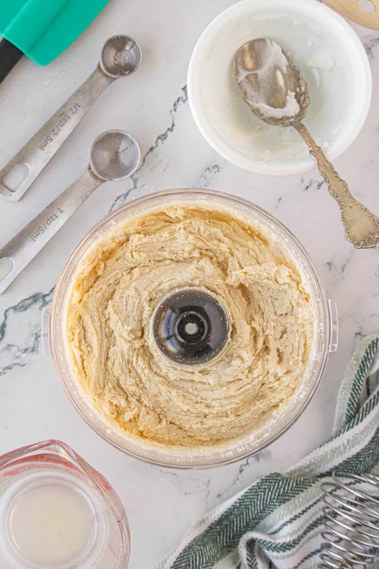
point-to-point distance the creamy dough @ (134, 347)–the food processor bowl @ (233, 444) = 75 mm
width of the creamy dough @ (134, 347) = 132 mm
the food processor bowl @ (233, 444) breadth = 157 mm
